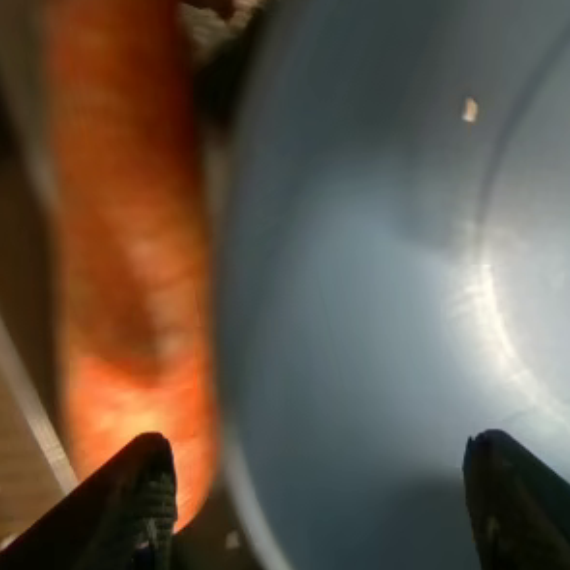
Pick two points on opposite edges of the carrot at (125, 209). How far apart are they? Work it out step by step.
Physical span ~ 2.1 cm
Edge pixels: (58, 212), (201, 206)
Span in pixels = sqrt((201 - 58)**2 + (212 - 206)**2) = 143 px
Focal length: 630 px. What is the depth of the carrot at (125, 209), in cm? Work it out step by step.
Distance from the camera = focal length * physical span / span in pixels = 630 * 2.1 / 143 = 9.3 cm
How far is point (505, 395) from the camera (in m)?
0.137
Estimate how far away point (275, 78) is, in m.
0.106
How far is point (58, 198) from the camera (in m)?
0.095
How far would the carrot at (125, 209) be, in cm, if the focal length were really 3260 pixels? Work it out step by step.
Distance from the camera = focal length * physical span / span in pixels = 3260 * 2.1 / 143 = 47.9 cm
